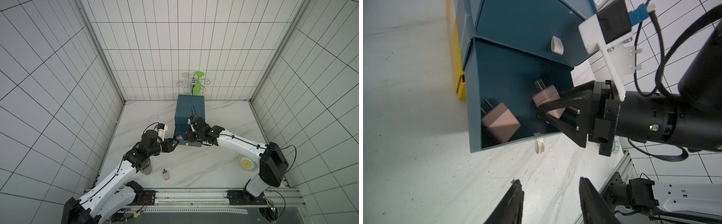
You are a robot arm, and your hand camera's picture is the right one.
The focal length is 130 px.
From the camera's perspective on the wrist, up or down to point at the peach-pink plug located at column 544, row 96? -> up
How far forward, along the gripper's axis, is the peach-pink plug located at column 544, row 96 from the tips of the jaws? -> roughly 12.3cm
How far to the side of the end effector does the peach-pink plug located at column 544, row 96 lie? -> 0.5cm left
